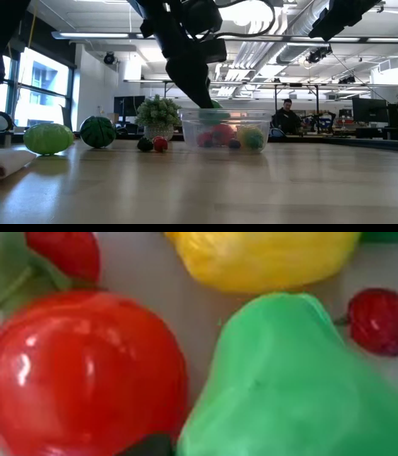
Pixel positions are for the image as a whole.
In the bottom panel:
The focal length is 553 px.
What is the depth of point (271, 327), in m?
0.104
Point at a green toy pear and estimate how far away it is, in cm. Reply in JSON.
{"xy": [300, 453], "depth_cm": 8.6}
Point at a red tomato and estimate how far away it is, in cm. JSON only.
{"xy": [84, 385], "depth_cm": 13.5}
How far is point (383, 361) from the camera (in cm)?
17.9
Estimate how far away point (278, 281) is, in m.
0.152
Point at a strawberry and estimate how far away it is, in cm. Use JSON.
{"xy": [53, 238], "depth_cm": 16.1}
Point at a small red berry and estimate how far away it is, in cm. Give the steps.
Location: (385, 323)
Edge pixels: (382, 289), (382, 355)
Apparent size = 355 - 289 = 66 px
Real size ≈ 2.0 cm
Distance = focal length · real size / apparent size = 553 · 2.0 / 66 = 16.8 cm
